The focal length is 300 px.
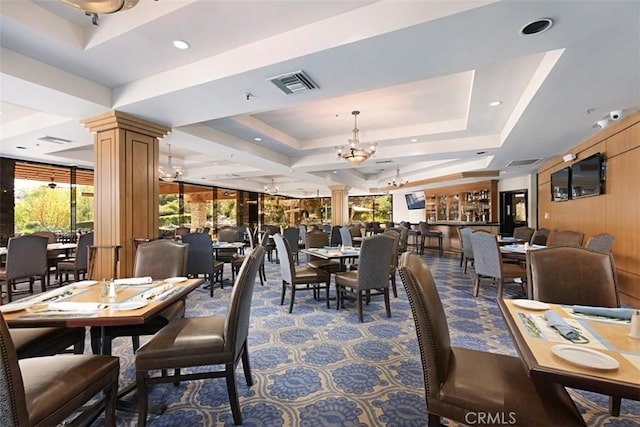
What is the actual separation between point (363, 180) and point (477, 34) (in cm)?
1096

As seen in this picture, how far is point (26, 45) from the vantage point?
286 centimetres

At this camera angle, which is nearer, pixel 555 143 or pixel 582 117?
pixel 582 117

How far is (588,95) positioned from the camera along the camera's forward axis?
3506mm

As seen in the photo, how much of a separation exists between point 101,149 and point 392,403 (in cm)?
463

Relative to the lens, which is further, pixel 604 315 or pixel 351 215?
pixel 351 215

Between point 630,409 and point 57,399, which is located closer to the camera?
point 57,399

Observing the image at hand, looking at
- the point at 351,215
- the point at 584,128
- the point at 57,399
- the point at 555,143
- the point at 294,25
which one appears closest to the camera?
the point at 57,399

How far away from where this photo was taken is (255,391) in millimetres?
2230

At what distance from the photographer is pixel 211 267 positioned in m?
4.87

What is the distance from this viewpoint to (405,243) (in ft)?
23.1

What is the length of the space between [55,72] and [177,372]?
3.41 metres

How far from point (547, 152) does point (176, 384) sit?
7792 mm

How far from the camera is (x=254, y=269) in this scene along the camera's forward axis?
202 cm

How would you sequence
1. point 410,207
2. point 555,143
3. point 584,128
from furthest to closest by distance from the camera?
point 410,207 > point 555,143 > point 584,128

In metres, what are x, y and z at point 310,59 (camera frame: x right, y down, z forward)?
(-0.09, -1.41, 2.79)

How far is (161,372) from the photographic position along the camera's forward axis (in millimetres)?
2424

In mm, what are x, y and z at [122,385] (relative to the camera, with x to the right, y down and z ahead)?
(-1508, 1314, 2322)

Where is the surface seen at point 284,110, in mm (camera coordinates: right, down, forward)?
(-607, -1762, 5203)

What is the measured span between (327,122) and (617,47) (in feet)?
13.5

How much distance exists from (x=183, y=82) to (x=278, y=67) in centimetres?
118

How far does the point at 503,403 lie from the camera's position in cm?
126

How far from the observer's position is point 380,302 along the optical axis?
14.6 feet
